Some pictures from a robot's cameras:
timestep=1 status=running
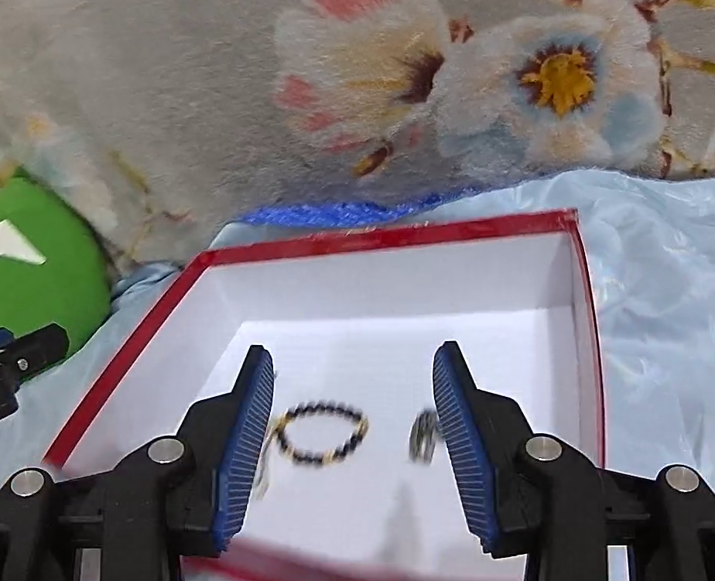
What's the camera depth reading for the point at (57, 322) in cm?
53.6 centimeters
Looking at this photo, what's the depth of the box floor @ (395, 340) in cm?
39.5 centimeters
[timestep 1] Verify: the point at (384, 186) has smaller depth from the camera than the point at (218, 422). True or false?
False
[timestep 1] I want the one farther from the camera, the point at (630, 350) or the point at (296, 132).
The point at (296, 132)
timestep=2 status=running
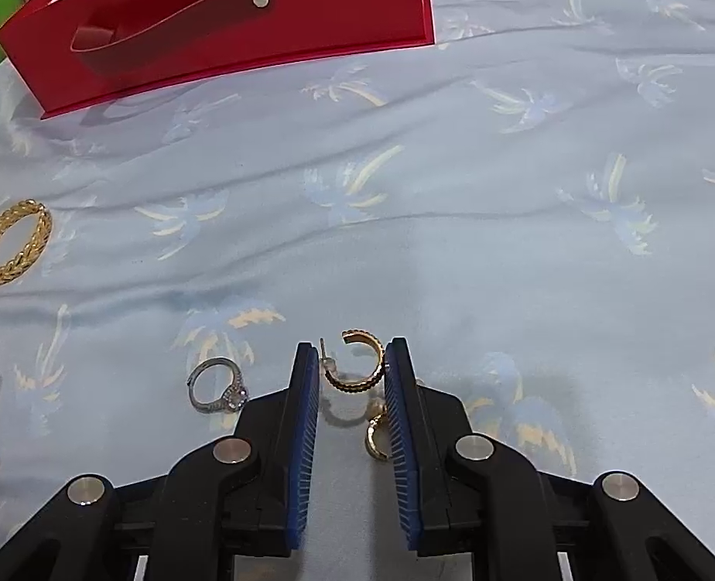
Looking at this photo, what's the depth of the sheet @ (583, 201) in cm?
17.2 centimeters
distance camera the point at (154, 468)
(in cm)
14.2 centimeters
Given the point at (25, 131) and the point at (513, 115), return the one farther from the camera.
The point at (25, 131)
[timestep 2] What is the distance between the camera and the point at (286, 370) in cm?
15.6 centimeters
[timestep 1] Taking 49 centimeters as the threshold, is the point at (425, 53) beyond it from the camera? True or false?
False
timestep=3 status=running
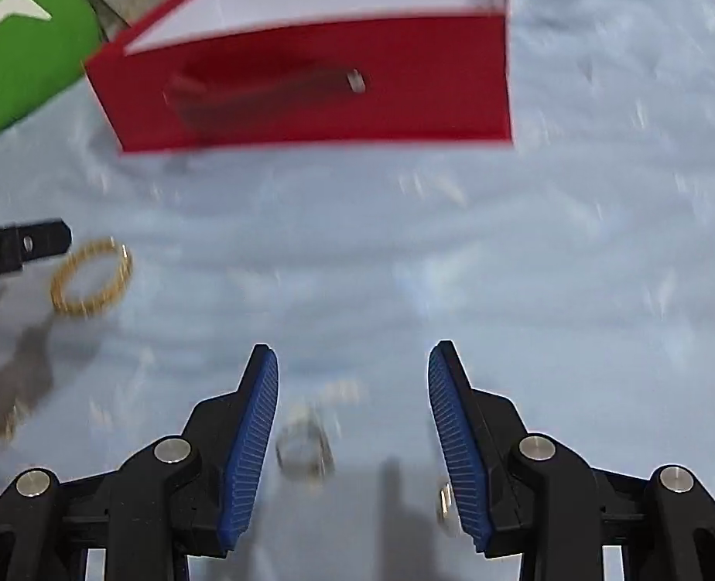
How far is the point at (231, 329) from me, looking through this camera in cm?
21.9 centimeters
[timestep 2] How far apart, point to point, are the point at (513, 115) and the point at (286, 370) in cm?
15.5 centimeters
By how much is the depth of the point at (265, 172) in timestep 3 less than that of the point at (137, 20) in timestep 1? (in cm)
6.4 centimeters
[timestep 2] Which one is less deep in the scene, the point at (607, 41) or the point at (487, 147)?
The point at (487, 147)
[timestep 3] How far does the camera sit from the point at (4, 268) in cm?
14.9 centimeters
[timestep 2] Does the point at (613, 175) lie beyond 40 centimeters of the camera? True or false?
False
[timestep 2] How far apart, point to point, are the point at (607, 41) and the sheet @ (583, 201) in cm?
14.8 centimeters
